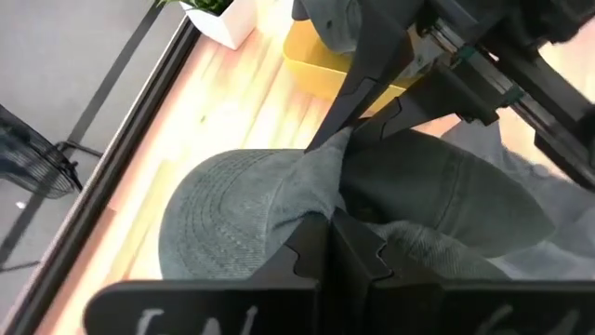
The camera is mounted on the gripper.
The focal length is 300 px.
(1) Please report the distance between the lens and the surface at (91, 69).
Solution: Roughly 159.6 cm.
(2) Looking at this photo, is the surface at (163, 133) farther from the camera than the surface at (358, 50)?
Solution: Yes.
(3) Distance of the surface at (155, 26) from the lens?
Solution: Roughly 165.5 cm.
(4) please estimate depth for the surface at (80, 125)
Solution: Roughly 147.5 cm.
